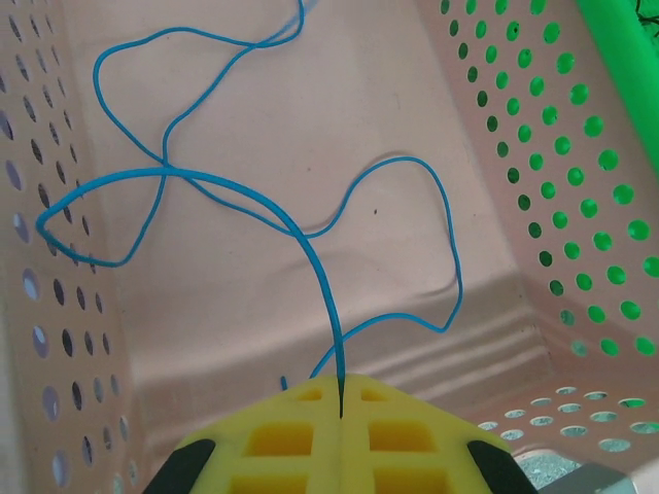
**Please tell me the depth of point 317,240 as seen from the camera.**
In this image, the depth of point 317,240 is roughly 19.2 cm.

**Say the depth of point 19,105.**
From the viewpoint of this photo, point 19,105 is 12.0 cm away.

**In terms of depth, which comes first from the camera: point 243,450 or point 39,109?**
Of point 39,109 and point 243,450, the one nearer the lens is point 243,450.

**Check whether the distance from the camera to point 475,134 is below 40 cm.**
Yes.

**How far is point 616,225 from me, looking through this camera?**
The z-distance from the camera to point 616,225 is 16.0 cm.

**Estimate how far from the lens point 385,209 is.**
In this image, the depth of point 385,209 is roughly 20.5 cm.

